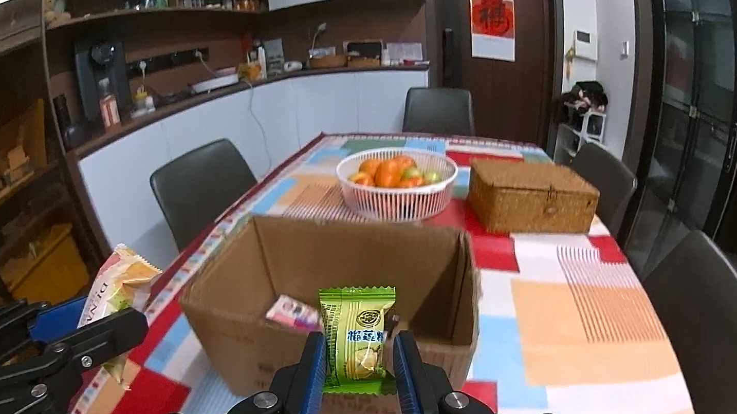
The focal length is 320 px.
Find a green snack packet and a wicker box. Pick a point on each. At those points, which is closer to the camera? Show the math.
Green snack packet: at (353, 315), depth ≈ 12.3 cm
Wicker box: at (510, 196), depth ≈ 51.4 cm
Compare the depths: 12.3 < 51.4
Closer to the camera: green snack packet
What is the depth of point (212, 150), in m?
0.929
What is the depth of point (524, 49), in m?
1.761
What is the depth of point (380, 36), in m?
1.824
